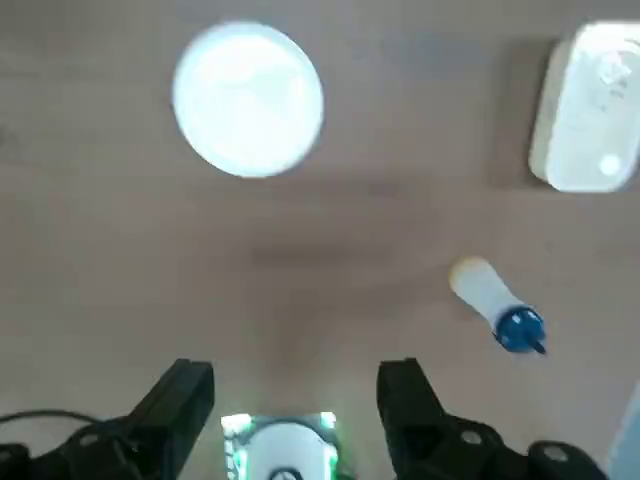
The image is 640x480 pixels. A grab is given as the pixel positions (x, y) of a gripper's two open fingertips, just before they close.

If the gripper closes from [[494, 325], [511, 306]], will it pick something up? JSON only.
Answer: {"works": false, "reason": "too_narrow"}

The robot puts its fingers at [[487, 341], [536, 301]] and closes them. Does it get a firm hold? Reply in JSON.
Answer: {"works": true}

